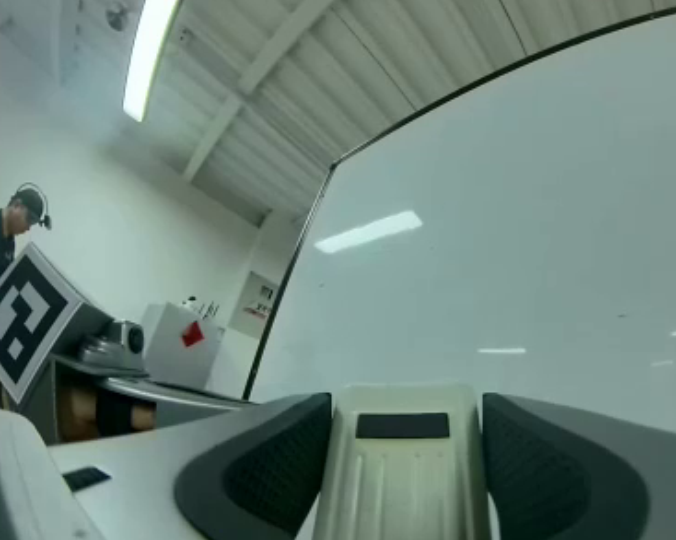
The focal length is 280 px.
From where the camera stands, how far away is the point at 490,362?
16.2cm

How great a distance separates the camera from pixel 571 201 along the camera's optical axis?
0.519 feet

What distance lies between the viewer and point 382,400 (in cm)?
9.0

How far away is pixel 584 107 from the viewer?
0.577ft

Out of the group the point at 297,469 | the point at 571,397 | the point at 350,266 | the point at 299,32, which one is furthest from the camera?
the point at 299,32

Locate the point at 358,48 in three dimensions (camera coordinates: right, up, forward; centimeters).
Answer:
(5.1, 124.4, 133.2)

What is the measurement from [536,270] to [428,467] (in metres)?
0.16

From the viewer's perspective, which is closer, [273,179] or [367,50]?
[367,50]

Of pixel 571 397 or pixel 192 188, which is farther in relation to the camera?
pixel 192 188

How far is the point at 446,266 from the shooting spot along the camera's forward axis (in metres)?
0.23

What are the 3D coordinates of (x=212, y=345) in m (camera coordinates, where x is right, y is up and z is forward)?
(-1.007, -0.591, 2.202)

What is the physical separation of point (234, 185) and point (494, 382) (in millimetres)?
3143

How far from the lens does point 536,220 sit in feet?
0.58

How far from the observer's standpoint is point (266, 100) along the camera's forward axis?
1.85m

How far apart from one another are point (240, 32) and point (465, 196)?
1.96m

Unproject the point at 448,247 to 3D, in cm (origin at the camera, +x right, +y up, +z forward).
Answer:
(10.0, 2.0, 23.8)

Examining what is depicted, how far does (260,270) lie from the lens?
285.2 cm

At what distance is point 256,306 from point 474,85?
265.3 centimetres

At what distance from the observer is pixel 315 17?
3.744 ft

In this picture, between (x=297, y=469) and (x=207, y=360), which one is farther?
(x=207, y=360)

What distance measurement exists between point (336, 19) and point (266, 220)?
6.881ft

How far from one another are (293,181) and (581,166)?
259.9cm

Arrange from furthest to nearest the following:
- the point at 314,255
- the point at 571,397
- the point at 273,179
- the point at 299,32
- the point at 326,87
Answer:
the point at 273,179 → the point at 326,87 → the point at 299,32 → the point at 314,255 → the point at 571,397
